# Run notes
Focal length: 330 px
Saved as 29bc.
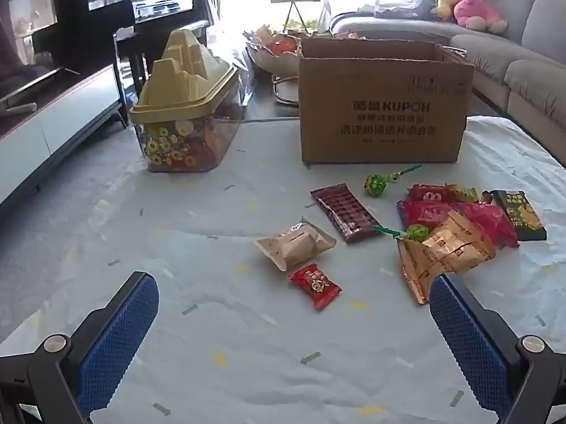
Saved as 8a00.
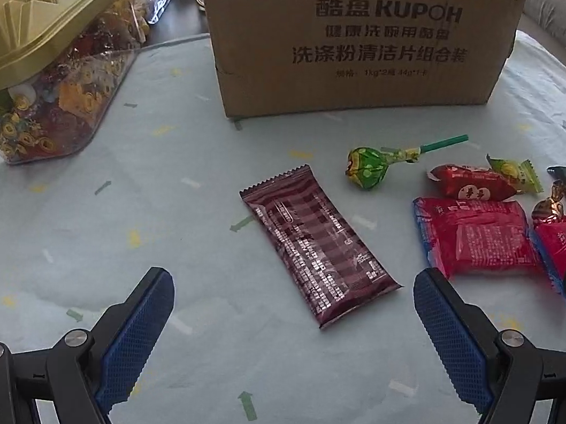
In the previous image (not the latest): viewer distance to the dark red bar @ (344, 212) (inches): 14
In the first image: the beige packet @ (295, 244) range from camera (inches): 11
